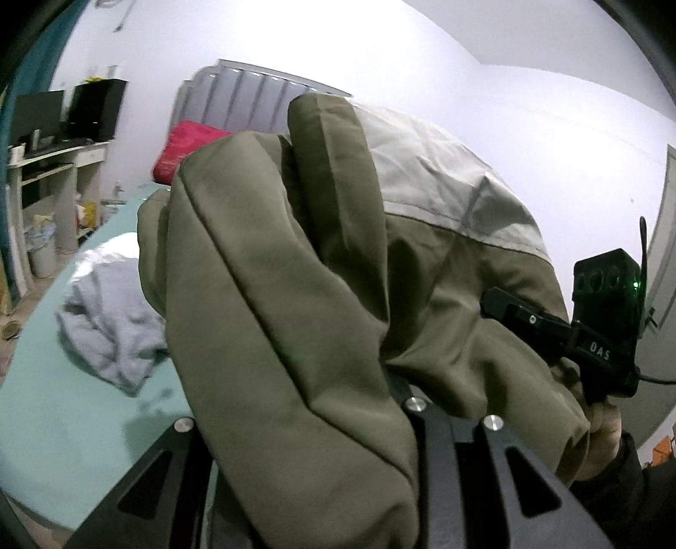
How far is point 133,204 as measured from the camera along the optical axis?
855mm

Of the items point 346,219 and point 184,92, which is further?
point 184,92

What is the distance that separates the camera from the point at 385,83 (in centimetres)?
171.4

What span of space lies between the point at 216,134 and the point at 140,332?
152.4cm

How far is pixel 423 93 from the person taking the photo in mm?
1863

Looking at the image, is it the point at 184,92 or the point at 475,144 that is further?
the point at 475,144

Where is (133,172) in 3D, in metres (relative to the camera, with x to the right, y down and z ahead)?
(-1.538, -0.888, 1.385)

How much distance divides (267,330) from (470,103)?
3255mm

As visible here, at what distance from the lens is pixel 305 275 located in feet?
0.250

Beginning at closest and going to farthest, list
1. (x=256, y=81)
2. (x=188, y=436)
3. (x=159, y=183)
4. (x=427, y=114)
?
(x=188, y=436) → (x=159, y=183) → (x=256, y=81) → (x=427, y=114)

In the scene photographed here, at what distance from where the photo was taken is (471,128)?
214.5cm

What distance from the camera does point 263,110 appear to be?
1.531 m

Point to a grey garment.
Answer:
(110,325)

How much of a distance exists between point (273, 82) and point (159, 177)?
106.5 cm

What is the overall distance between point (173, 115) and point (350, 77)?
1418 millimetres

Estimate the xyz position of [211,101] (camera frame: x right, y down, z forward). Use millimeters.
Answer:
(-875, -1337, 1336)

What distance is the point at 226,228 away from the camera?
0.079 m

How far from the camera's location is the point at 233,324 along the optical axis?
68 millimetres
